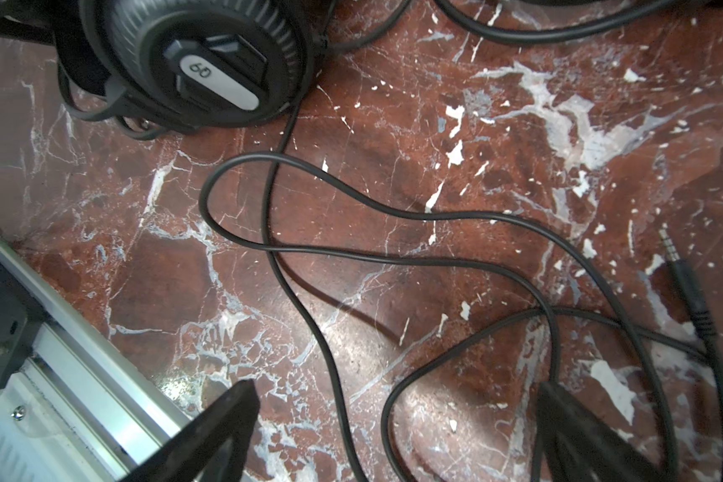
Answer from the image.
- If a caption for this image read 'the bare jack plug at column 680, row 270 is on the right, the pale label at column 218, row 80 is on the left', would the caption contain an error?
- no
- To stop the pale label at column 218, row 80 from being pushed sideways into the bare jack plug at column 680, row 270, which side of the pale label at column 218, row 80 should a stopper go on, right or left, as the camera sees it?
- right
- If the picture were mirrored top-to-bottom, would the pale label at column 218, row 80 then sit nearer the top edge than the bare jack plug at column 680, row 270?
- no
